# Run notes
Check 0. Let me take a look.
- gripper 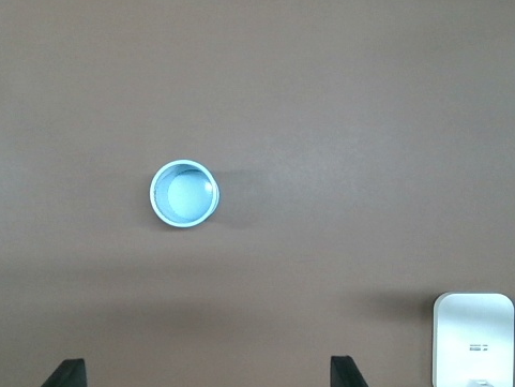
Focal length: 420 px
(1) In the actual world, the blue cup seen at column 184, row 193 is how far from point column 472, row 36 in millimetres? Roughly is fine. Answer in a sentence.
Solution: It comes to 507mm.
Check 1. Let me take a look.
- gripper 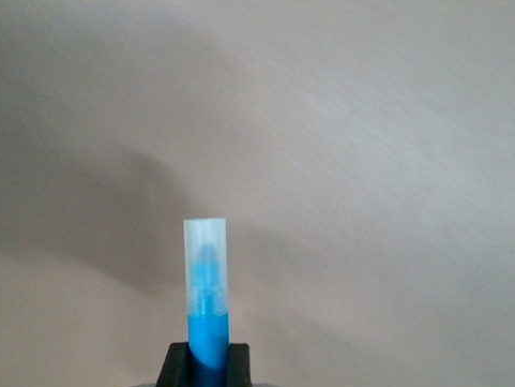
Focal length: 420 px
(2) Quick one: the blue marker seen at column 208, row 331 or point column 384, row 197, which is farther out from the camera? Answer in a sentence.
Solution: The more distant is point column 384, row 197.
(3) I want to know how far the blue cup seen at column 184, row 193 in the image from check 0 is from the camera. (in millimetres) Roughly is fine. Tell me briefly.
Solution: 635mm or so.
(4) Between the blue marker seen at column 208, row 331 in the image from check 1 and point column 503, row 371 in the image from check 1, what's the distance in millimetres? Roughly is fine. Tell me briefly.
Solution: Just about 199mm.
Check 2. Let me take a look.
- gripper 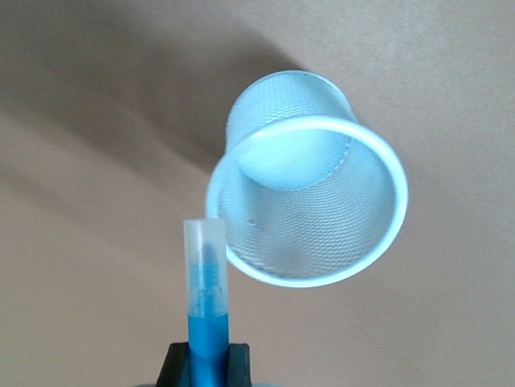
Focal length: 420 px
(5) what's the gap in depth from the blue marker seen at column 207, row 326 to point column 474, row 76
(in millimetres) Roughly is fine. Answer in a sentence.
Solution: Point column 474, row 76 sits 114mm further back.
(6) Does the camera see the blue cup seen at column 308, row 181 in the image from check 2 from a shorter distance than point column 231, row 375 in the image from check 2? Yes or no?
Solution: no
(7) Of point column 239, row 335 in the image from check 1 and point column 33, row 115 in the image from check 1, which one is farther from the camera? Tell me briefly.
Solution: Point column 239, row 335 in the image from check 1.
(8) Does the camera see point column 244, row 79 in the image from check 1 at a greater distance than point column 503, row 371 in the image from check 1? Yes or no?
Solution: no
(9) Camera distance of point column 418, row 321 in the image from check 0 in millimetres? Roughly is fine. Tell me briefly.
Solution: 652mm.
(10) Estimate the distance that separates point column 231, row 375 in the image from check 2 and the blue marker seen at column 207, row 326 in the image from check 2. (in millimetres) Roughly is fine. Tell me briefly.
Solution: About 19mm.
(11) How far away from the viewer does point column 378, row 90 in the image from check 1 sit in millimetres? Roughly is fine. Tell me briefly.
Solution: 203mm, roughly.
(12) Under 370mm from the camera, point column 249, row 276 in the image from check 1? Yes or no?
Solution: yes
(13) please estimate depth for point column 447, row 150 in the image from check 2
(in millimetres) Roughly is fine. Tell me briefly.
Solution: Approximately 278mm.
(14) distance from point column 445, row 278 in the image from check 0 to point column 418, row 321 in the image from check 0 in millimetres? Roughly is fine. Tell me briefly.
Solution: Best guess: 80mm.
